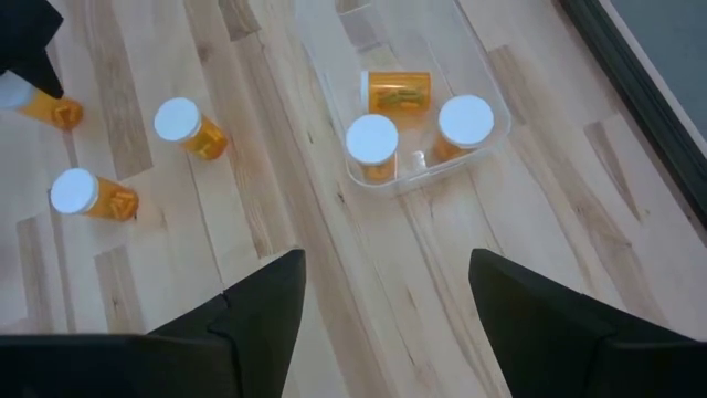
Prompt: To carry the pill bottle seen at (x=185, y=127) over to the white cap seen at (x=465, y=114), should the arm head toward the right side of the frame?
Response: yes

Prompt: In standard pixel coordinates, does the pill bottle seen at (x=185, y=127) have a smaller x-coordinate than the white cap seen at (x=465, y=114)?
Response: yes

